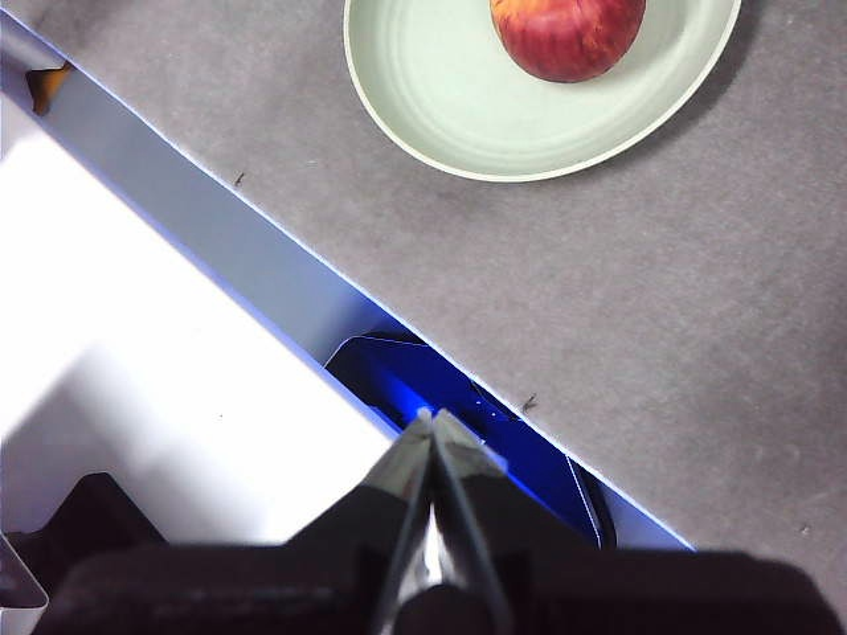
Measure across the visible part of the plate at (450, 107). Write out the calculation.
Actual size ≈ 17.0 cm
Edge pixels: (356, 91), (695, 91)
Size in pixels = 695 - 356 = 339 px
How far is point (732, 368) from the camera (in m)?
0.271
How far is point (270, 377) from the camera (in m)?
0.345
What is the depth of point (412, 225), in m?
0.329
